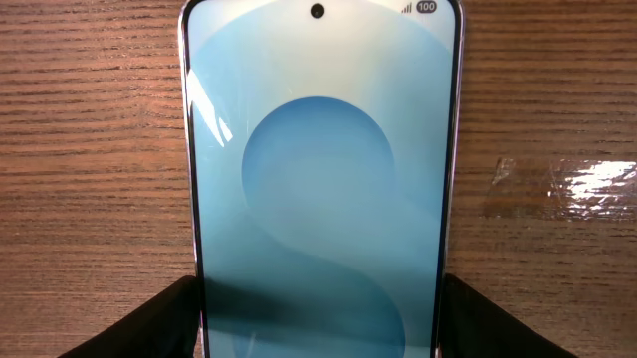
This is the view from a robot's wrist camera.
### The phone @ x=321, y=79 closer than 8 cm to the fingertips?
Yes

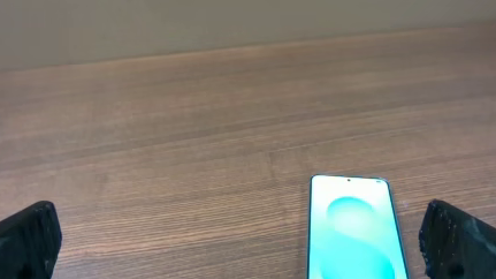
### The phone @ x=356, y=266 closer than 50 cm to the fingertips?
Yes

